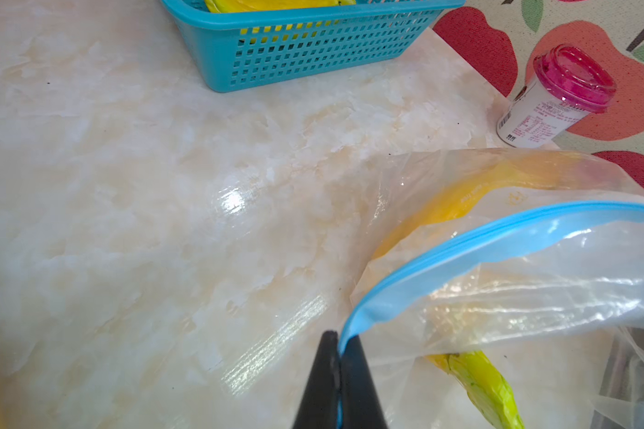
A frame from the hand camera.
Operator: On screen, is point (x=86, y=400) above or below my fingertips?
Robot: below
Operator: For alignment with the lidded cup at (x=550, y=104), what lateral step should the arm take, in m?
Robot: right 0.250m
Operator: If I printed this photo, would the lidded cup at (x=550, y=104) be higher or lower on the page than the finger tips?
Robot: higher
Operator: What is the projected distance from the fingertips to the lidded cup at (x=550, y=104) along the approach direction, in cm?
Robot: about 29.9cm
